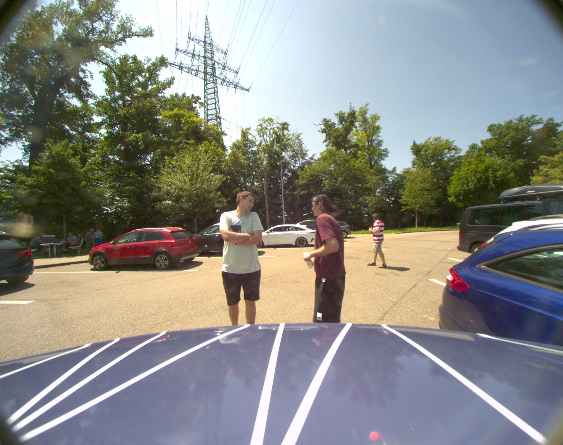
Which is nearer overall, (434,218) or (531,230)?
(531,230)

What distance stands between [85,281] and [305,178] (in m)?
24.4

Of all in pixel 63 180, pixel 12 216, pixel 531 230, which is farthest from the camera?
pixel 12 216

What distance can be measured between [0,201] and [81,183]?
968 cm

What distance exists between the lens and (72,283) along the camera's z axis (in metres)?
6.13

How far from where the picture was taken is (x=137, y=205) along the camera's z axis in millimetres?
19885

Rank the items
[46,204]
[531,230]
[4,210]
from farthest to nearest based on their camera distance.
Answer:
[4,210] → [46,204] → [531,230]

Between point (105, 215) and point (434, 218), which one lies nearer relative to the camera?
point (105, 215)

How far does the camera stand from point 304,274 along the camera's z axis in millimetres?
1938

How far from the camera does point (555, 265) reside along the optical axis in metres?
1.24

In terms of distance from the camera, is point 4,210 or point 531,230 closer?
point 531,230

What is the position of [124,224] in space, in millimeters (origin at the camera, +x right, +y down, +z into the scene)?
(-15838, -48, 19843)

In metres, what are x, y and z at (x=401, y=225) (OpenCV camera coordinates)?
(20.54, 0.10, 34.20)

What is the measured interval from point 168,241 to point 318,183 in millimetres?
23555

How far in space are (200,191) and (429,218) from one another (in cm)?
3897

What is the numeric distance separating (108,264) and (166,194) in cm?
1002

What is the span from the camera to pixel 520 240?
343 centimetres

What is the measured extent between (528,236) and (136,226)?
24.4m

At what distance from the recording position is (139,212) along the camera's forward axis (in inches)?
796

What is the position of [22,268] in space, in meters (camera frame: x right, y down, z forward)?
(-7.08, 1.20, 5.38)

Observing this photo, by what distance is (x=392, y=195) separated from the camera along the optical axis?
34.1 m

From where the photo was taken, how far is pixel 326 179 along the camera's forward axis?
30.6 meters

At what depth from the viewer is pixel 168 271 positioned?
269 inches
